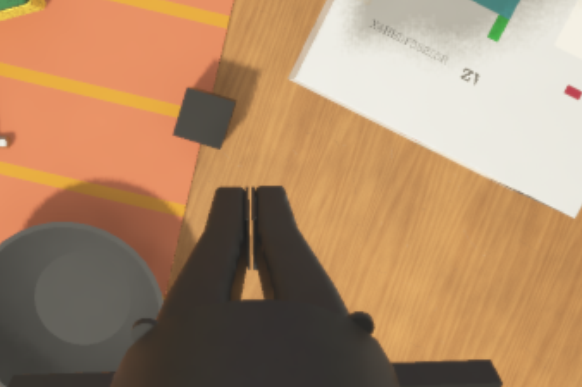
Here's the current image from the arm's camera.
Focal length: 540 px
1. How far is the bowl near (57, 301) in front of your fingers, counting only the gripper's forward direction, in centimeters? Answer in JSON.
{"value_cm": 12.9}
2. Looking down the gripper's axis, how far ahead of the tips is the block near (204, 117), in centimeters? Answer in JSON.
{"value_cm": 14.1}
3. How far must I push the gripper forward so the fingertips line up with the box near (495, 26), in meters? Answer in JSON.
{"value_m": 0.113}
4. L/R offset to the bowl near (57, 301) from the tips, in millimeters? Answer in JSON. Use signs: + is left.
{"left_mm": 118}
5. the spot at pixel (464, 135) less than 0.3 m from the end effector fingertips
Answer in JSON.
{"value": true}
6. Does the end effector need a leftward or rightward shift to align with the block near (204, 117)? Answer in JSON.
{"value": "left"}
